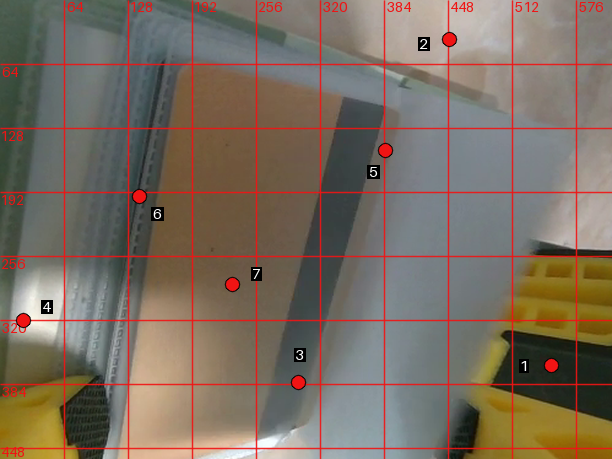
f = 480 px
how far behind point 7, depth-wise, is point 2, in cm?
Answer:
3.6 cm
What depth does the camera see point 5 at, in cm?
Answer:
11.8 cm
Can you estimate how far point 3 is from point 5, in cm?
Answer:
6.5 cm
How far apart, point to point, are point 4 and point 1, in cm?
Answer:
12.9 cm
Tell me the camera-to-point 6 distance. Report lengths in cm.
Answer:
8.3 cm
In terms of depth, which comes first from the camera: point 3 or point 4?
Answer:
point 4
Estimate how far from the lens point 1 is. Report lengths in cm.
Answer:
13.4 cm
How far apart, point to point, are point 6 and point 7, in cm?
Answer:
2.9 cm
